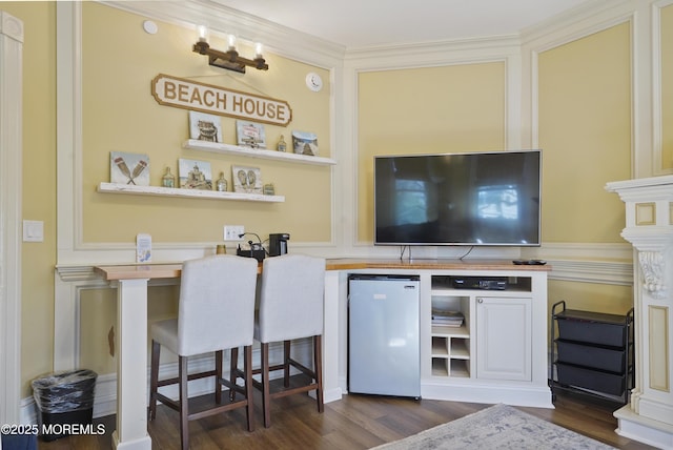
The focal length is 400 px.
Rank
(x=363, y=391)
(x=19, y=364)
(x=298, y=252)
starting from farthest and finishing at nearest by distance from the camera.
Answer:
(x=298, y=252)
(x=363, y=391)
(x=19, y=364)

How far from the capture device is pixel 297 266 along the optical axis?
255 cm

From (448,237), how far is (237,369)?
1873 mm

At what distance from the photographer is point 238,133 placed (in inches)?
123

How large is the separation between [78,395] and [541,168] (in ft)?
11.1

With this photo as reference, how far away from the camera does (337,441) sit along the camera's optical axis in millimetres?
2283

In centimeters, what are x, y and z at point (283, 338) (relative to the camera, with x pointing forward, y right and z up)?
(255, -34, -72)

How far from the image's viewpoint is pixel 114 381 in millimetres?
2627

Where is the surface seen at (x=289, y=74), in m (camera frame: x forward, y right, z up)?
(3.45, -0.40, 1.29)

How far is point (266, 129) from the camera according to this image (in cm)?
330

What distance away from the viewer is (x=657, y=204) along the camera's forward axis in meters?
2.25

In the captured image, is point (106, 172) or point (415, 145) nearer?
point (106, 172)

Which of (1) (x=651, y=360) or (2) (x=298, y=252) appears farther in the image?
(2) (x=298, y=252)

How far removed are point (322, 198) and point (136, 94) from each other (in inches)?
64.6

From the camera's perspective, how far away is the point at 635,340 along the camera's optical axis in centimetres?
241

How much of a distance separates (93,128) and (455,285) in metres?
2.71

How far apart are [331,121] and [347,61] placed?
1.96ft

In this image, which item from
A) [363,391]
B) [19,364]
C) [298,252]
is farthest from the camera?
[298,252]

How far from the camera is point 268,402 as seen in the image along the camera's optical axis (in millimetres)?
2451

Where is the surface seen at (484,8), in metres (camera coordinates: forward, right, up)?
(3.10, 1.14, 1.66)

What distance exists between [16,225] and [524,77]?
3.84m

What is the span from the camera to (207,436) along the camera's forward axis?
2.33 m
